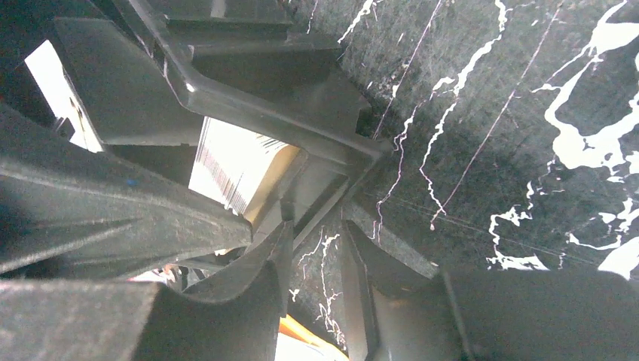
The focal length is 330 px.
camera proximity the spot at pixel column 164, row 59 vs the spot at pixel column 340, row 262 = The spot at pixel column 164, row 59.
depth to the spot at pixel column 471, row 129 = 4.5in.
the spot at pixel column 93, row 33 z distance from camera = 5.0in.
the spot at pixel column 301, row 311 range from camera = 9.3in.
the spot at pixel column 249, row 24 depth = 5.1in.
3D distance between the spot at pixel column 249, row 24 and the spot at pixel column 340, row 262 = 5.2in.
